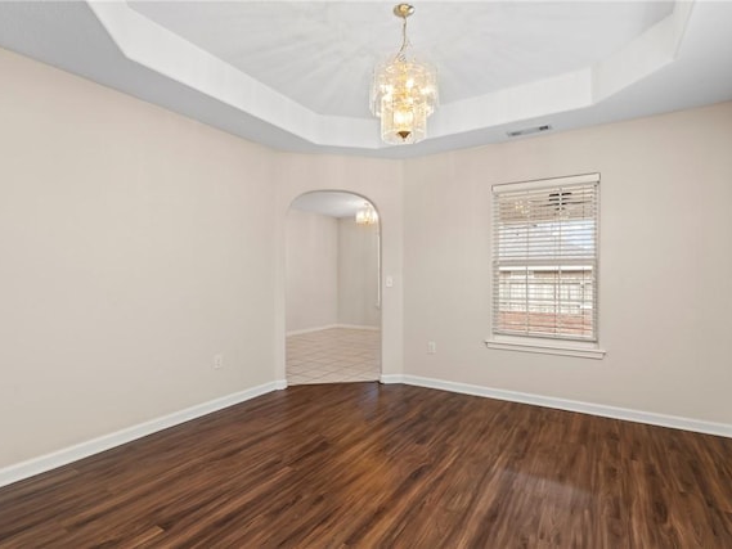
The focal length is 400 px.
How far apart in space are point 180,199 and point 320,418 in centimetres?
228

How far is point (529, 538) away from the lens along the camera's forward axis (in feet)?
6.39

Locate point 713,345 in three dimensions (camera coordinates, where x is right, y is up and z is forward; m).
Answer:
(2.78, -0.57, 3.23)

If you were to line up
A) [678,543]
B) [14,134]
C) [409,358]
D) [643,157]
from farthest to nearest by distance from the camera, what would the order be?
[409,358]
[643,157]
[14,134]
[678,543]

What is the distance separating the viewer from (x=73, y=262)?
277 cm

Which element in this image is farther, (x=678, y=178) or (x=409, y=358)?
(x=409, y=358)

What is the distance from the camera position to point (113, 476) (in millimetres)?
2549

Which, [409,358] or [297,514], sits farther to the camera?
[409,358]

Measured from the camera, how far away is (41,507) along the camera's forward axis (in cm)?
221

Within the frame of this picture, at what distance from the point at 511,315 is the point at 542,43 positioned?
248 centimetres

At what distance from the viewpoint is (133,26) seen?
99.1 inches

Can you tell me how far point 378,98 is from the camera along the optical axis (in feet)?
9.05

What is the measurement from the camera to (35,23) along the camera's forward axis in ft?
7.25

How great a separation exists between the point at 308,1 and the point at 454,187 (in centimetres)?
253

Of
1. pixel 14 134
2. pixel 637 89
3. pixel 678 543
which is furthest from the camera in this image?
pixel 637 89

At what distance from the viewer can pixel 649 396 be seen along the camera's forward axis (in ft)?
11.4

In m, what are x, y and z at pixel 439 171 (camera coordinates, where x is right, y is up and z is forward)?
(0.83, 1.16, 4.54)

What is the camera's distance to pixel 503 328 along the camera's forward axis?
13.9ft

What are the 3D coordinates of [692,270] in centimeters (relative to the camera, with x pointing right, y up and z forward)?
(267, 3, 329)

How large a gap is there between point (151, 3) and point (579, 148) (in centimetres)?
360

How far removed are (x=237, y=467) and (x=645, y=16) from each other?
154 inches

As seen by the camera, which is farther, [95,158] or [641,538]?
[95,158]

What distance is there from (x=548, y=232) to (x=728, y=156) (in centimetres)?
142
